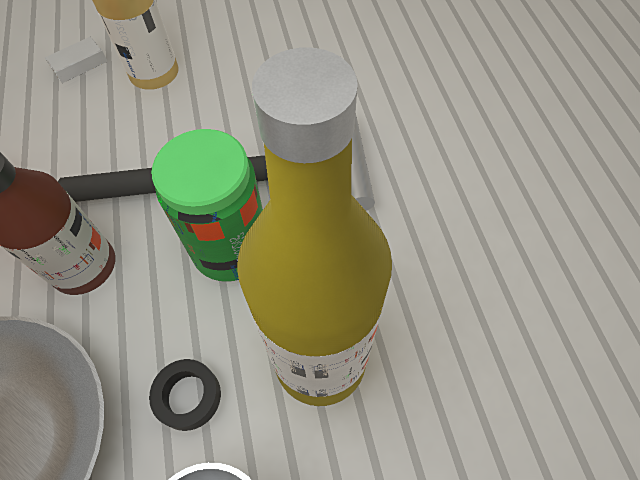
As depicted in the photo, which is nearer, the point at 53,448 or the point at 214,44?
the point at 53,448

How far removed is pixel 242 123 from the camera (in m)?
0.525

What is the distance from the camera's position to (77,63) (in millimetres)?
551

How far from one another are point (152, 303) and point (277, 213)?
287 mm

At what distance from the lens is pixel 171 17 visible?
60.9 cm

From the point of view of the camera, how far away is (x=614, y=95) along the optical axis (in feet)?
1.758

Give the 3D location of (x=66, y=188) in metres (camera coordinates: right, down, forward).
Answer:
(-0.239, -0.049, 0.459)

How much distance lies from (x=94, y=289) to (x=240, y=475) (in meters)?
0.241

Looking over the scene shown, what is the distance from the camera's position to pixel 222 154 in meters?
0.344

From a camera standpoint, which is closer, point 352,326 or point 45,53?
point 352,326

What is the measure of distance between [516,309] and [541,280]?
0.038m

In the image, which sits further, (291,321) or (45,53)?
(45,53)

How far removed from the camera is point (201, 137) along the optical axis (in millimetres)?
352

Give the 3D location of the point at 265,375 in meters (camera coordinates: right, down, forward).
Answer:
(-0.044, 0.111, 0.398)

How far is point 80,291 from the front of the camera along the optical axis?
1.407 ft

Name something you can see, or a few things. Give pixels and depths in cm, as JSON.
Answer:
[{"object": "block", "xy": [76, 59], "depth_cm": 55.0}]

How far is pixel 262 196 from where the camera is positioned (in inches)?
18.90

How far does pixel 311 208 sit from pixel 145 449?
296mm
